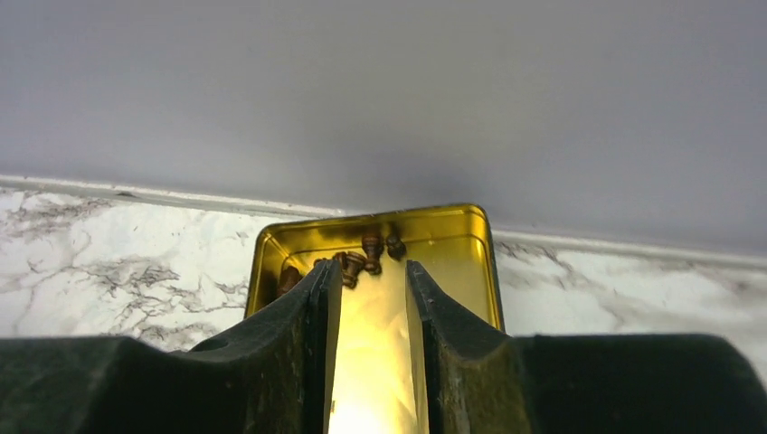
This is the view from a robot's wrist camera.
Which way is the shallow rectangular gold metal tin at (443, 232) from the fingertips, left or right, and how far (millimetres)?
Estimate: 51 mm right.
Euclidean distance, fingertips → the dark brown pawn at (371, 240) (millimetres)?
I'd put it at 167 mm.
